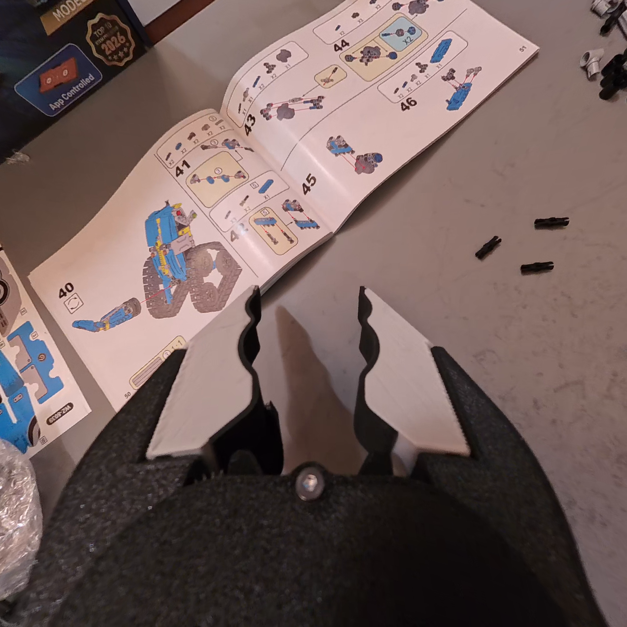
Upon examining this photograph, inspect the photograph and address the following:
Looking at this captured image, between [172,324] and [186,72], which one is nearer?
[172,324]

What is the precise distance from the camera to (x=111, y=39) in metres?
0.189

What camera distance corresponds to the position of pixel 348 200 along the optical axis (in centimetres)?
16.4

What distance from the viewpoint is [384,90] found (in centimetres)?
17.6

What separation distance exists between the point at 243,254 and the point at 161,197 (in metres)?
0.073

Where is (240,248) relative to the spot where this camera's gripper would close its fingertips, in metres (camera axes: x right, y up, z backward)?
(-0.046, 0.026, -0.011)

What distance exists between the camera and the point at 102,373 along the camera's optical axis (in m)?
0.179

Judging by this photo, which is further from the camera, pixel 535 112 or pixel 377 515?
pixel 535 112

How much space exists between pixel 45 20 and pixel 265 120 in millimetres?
145

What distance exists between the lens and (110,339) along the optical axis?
18.0cm

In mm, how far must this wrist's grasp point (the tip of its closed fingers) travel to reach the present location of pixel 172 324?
98

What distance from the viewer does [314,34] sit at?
18.5cm

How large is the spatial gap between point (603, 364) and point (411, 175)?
15.8 cm

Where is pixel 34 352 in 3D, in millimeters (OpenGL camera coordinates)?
(-198, -28, -186)

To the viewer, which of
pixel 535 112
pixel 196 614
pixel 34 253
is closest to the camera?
pixel 196 614

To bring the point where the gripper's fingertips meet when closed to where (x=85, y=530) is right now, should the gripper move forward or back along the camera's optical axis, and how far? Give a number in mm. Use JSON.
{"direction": "back", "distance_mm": 104}

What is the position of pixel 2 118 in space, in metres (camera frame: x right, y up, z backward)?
(-0.222, 0.139, -0.188)

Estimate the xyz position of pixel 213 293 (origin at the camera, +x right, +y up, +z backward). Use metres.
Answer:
(-0.064, 0.013, -0.168)

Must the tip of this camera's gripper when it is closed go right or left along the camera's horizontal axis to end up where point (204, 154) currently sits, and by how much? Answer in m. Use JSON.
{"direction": "left", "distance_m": 0.072}

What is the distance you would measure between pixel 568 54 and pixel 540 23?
0.030 metres

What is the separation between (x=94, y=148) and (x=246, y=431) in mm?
255

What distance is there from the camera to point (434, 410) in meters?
0.070

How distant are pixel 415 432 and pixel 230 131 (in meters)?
0.211

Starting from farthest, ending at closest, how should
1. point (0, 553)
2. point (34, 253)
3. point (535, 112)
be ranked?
1. point (34, 253)
2. point (535, 112)
3. point (0, 553)

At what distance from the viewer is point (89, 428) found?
176 millimetres

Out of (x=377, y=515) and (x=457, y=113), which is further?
(x=457, y=113)

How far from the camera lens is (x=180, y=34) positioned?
0.207 meters
